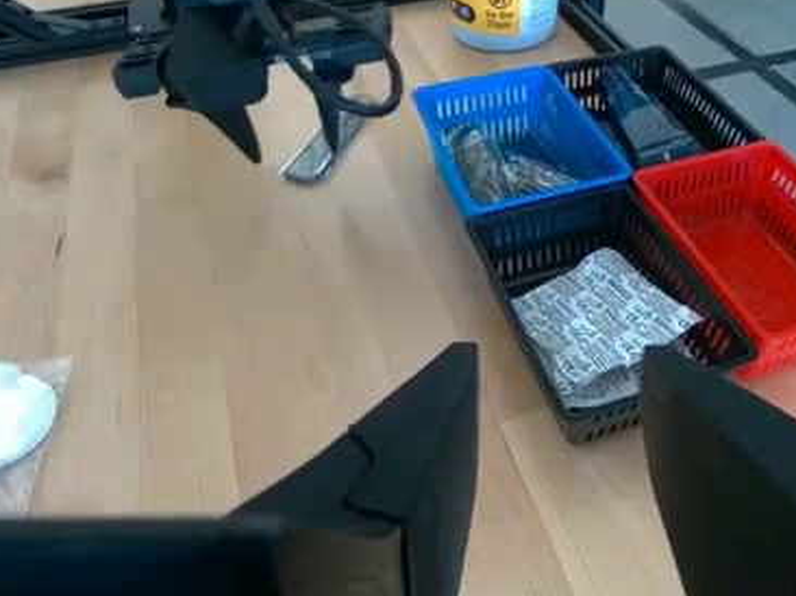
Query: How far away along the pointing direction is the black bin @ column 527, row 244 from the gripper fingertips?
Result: For the fingertips to be even with the black bin @ column 527, row 244, the arm must advance 33.8 cm.
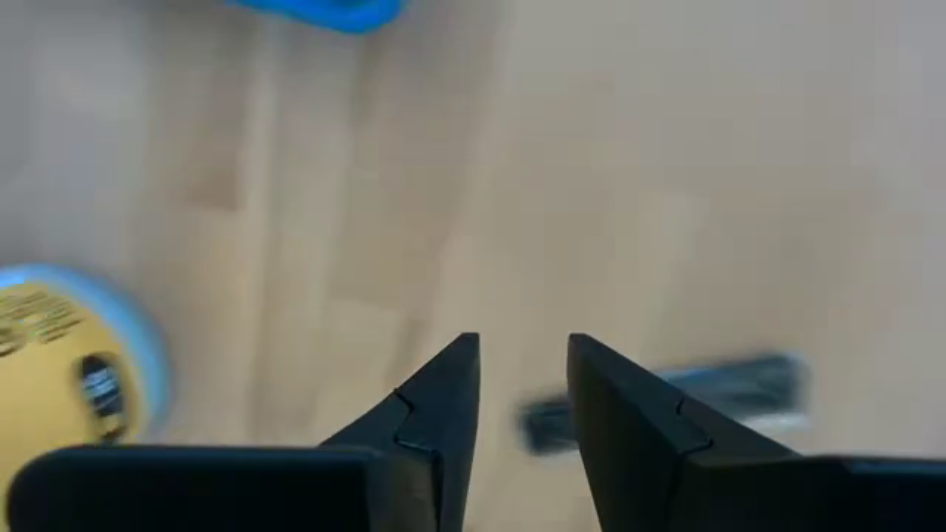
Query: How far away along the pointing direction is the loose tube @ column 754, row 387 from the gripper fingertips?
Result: For the fingertips to be even with the loose tube @ column 754, row 387, the arm must advance 8.3 cm.
